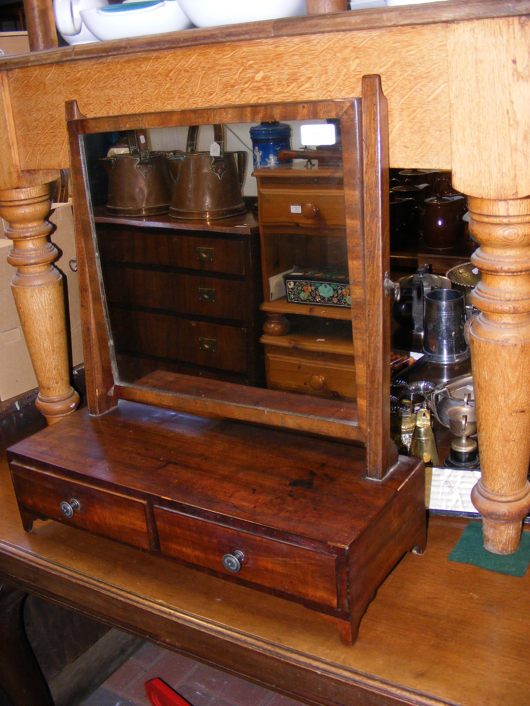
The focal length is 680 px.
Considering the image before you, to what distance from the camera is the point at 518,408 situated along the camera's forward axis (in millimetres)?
834

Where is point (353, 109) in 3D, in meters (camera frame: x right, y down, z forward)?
(0.10, -0.28, 0.79)

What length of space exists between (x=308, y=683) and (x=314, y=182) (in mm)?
628

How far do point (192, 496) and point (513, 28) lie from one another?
0.66 meters

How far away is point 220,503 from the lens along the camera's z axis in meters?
0.88

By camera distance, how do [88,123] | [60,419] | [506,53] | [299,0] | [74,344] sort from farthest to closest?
[74,344] → [60,419] → [88,123] → [299,0] → [506,53]

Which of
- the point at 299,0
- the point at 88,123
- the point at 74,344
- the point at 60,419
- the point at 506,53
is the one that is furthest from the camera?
the point at 74,344

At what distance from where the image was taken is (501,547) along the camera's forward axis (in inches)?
37.5

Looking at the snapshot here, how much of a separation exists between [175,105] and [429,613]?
0.76 m

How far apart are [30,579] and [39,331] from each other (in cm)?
43

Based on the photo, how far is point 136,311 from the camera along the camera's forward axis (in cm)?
112

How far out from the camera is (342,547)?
30.4 inches

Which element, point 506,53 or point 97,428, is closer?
point 506,53

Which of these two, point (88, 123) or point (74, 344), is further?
point (74, 344)

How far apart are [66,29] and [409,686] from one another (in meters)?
1.00

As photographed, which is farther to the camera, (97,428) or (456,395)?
(456,395)

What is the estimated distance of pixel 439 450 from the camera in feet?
4.10

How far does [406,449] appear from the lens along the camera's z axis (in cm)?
114

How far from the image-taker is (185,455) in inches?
39.8

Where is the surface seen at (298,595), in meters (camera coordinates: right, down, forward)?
(0.04, 0.30, 0.84)

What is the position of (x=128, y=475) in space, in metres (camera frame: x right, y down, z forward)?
(-0.20, 0.17, 0.97)

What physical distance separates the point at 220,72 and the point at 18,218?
0.51 m

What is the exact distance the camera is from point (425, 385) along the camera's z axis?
1.38 m
